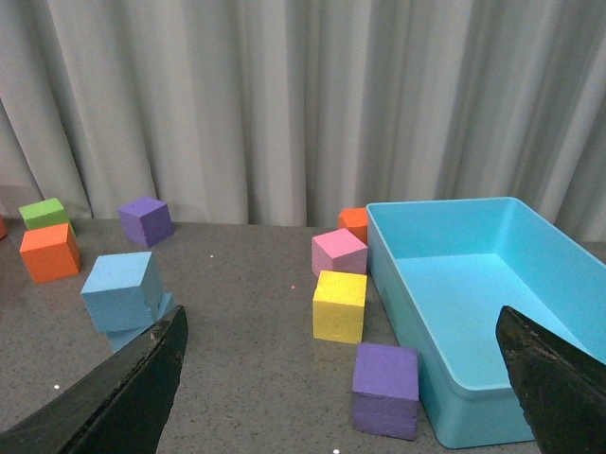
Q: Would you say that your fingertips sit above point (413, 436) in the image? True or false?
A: true
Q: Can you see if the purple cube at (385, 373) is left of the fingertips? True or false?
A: false
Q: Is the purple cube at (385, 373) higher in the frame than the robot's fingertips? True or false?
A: false
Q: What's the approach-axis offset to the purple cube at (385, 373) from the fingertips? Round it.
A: 16 cm
